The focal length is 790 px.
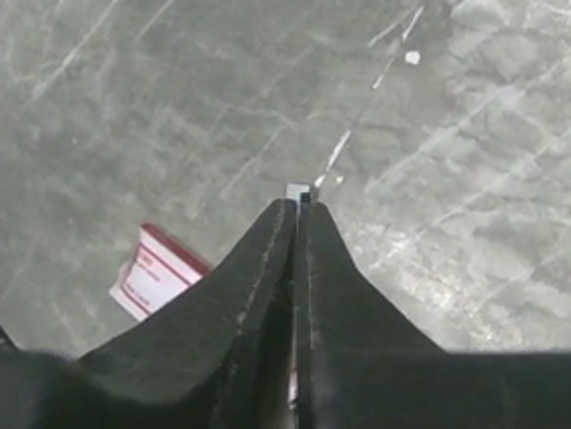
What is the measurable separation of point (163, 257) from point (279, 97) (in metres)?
0.096

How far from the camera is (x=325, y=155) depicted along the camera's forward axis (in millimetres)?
348

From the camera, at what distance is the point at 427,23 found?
0.322 metres

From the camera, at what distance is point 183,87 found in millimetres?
399

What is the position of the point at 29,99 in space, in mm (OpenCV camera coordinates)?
(-152, -69, 469)

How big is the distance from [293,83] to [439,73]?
0.240 feet

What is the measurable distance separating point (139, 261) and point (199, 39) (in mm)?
115

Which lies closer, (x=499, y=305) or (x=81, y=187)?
(x=499, y=305)

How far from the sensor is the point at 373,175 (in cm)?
33.4

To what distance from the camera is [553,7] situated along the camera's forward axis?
0.956 ft

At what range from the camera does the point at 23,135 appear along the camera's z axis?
1.541ft

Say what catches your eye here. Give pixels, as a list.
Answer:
- thin silver staple strip (305, 189)

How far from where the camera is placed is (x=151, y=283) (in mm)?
389

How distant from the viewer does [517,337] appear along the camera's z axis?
297 millimetres

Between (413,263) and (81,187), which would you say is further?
(81,187)

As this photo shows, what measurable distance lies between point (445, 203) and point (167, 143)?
15.6cm

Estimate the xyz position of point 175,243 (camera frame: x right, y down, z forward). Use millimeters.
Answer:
(-54, 13, 393)

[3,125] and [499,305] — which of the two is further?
[3,125]
